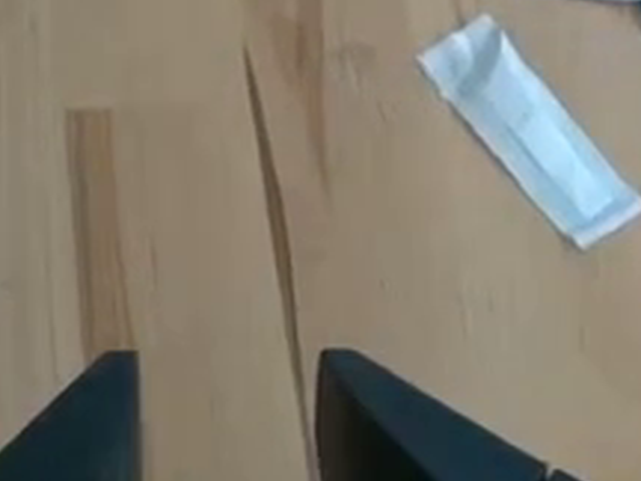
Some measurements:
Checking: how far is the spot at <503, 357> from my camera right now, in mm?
217 millimetres
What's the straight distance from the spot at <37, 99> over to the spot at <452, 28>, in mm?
103 millimetres
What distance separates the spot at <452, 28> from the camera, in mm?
246 millimetres
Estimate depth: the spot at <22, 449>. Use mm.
77 millimetres
